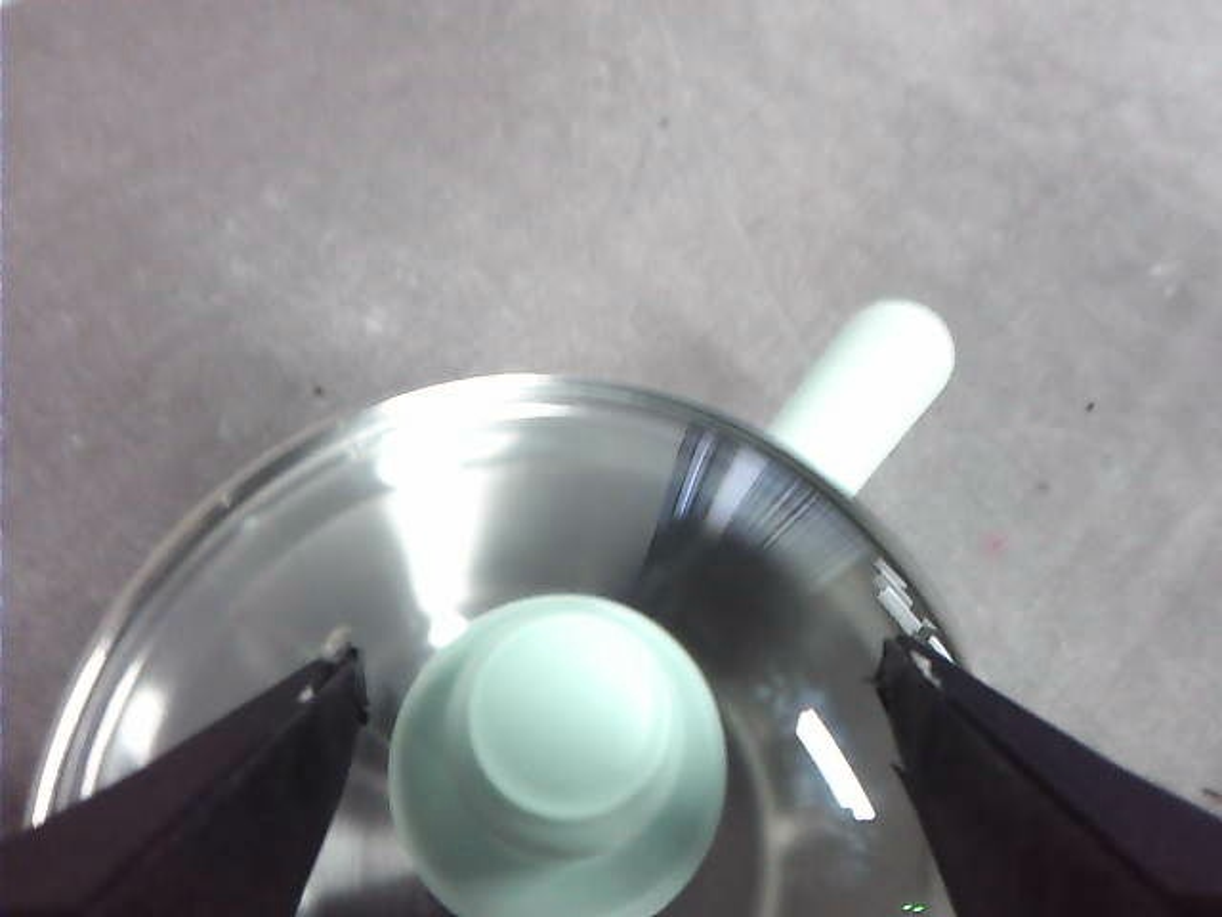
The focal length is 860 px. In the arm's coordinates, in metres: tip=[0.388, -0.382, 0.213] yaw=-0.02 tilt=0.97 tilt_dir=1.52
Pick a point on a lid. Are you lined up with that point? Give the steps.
Lid: pixel (516, 574)
Going straight down, the gripper lands at: (632, 667)
Offset right in the picture ≈ -0.023 m
Offset up in the picture ≈ 0.048 m
Picture right, in the arm's axes = (cos(yaw), sin(yaw)) = (cos(-0.02), sin(-0.02)) = (1.000, -0.020)
Picture up, in the arm's axes = (-sin(yaw), cos(yaw)) = (0.020, 1.000)
Move = offset right · picture right + offset up · picture up = -0.023 · (1.000, -0.020) + 0.048 · (0.020, 1.000) = (-0.022, 0.048) m
Goal = tip + move = (0.388, -0.382) + (-0.022, 0.048) = (0.366, -0.334) m
Distance to move = √((-0.022)² + 0.048²) = 0.053 m
Lined up (within 0.02 m)? 0.053 ≥ 0.02, so no
